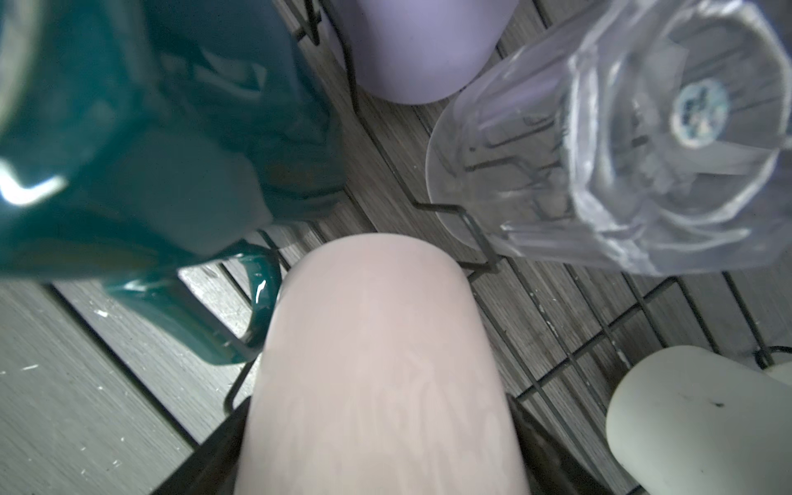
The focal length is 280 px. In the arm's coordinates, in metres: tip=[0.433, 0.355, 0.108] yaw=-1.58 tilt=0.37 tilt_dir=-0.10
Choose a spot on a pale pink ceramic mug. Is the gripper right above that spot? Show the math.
Pale pink ceramic mug: at (394, 298)
Spot straight below the gripper: (370, 321)
Error right in the image ≈ 0.005 m
Error up in the image ≈ 0.040 m
Image right, in the arm's axes = (cos(yaw), sin(yaw)) = (cos(-1.58), sin(-1.58)) = (-0.009, -1.000)
Image up, in the arm's axes = (-sin(yaw), cos(yaw)) = (1.000, -0.009)
Move = error right × image right + error up × image up = 0.005 × (-0.009, -1.000) + 0.040 × (1.000, -0.009) = (0.040, -0.005) m
New position = tip + move = (0.433, 0.355) + (0.040, -0.005) = (0.473, 0.350) m
Length of the move = √(0.040² + (-0.005)²) = 0.040 m
Lined up (within 0.02 m)? 0.040 ≥ 0.02, so no
